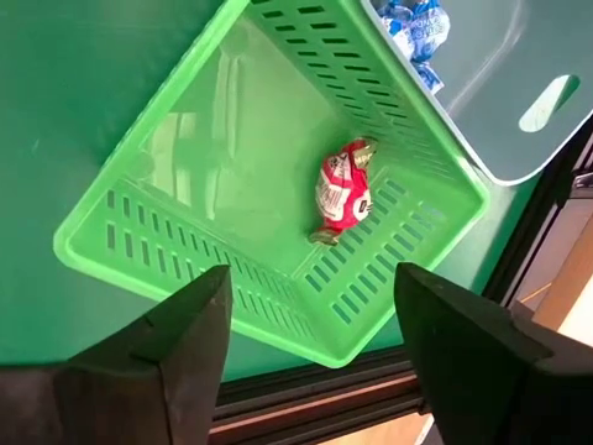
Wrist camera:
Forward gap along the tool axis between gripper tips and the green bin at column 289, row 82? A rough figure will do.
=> 0.09 metres
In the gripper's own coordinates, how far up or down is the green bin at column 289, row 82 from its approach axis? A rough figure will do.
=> up by 0.05 metres
